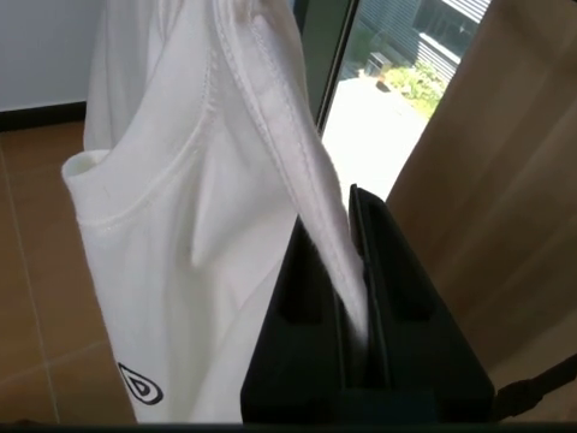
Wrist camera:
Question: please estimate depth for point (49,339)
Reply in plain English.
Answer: Point (49,339) is at a depth of 1170 millimetres.

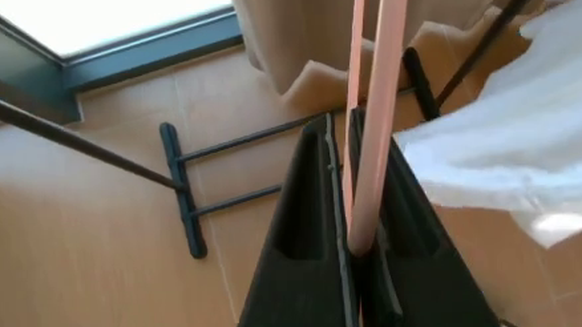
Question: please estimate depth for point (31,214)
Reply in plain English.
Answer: Point (31,214) is at a depth of 1329 millimetres.

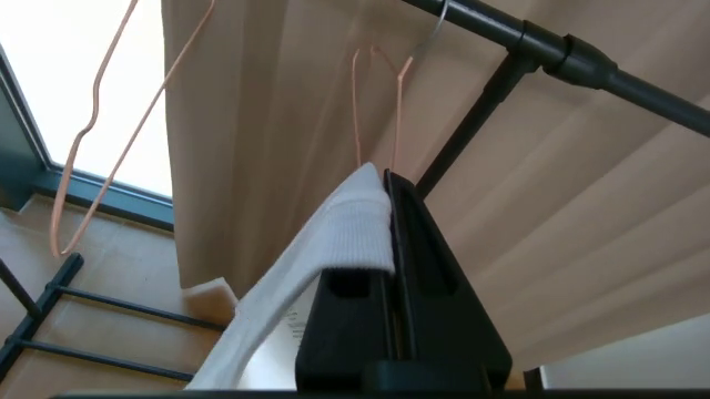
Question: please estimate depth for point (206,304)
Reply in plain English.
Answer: Point (206,304) is at a depth of 1227 millimetres.

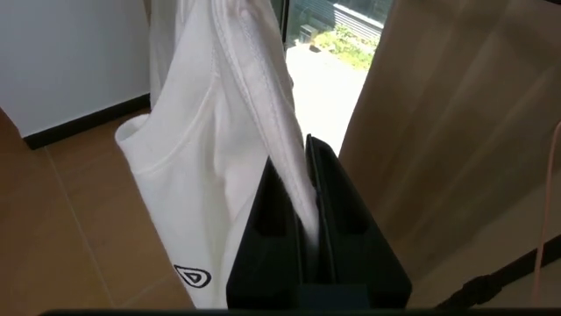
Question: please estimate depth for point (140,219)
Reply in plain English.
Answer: Point (140,219) is at a depth of 1319 millimetres.

